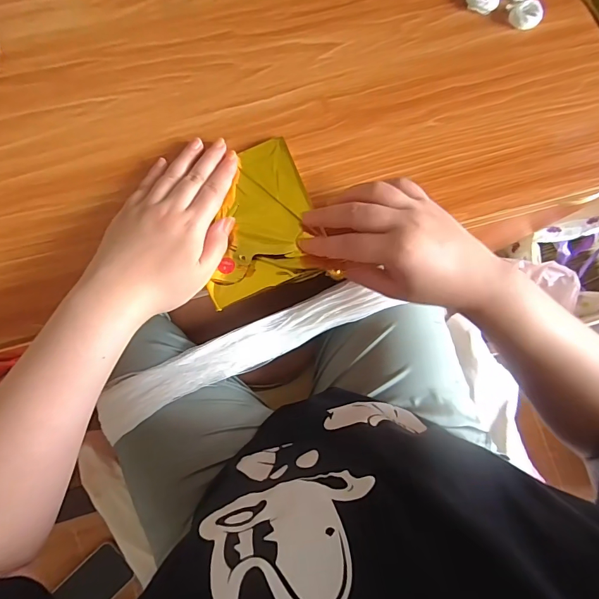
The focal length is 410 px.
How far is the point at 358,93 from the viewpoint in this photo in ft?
1.275

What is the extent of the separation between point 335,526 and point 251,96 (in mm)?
358

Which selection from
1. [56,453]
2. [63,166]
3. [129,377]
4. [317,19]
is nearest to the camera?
[56,453]

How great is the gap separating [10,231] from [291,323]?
1.140 feet

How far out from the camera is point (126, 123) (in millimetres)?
368

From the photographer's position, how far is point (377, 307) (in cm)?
56.8

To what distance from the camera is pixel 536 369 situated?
1.179 feet

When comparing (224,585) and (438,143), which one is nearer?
(224,585)

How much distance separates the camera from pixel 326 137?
380mm

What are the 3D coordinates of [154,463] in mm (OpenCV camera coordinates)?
(-189, 214, 519)

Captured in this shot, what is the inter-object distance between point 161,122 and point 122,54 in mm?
75

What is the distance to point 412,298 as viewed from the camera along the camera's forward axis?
32.4 cm

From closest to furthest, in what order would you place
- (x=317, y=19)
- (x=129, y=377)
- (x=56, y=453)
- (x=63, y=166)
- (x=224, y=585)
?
(x=224, y=585) → (x=56, y=453) → (x=63, y=166) → (x=317, y=19) → (x=129, y=377)

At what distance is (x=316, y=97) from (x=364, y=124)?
0.168 feet

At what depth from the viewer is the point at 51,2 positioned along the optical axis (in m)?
0.375

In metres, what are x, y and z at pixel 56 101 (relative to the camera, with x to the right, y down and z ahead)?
(-0.220, -0.178, 0.367)

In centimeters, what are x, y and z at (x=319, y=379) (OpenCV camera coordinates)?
(3.0, 12.3, 62.3)

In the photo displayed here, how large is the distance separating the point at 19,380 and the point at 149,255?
4.90 inches

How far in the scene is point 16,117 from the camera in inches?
14.19

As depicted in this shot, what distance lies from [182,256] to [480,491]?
0.263m

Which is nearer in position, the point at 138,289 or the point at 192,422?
the point at 138,289

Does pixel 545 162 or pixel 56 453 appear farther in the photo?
pixel 545 162

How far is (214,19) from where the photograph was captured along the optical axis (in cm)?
38.6
